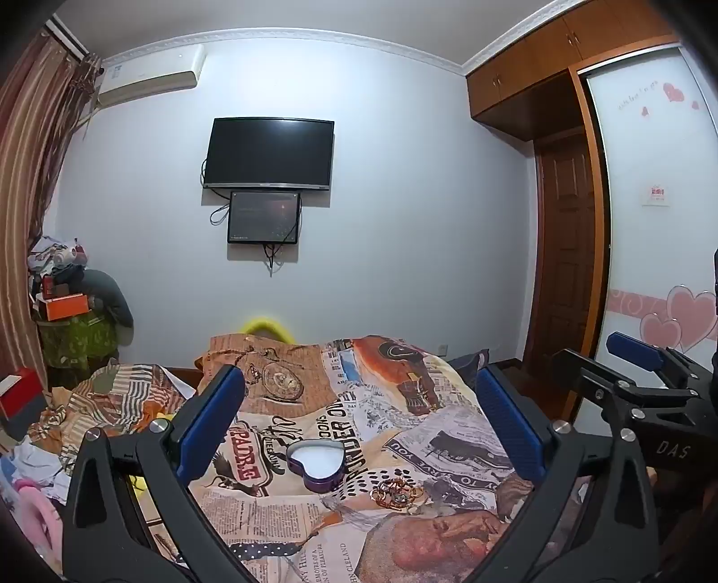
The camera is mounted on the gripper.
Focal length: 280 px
* **distance camera to the jewelry located at (399,492):** 0.30 m.
* **greater camera distance (the heart box located at (317,464), the bed located at (448,430)):** The bed.
* **the surface at (166,252) depth estimate:** 1.32 m.
* **the surface at (446,89) distance from lens:** 1.64 m.
* **nearest pick (the surface at (523,280), the surface at (398,198)):** The surface at (398,198).
* **the surface at (286,241) or the surface at (391,525) nearer camera:** The surface at (391,525).
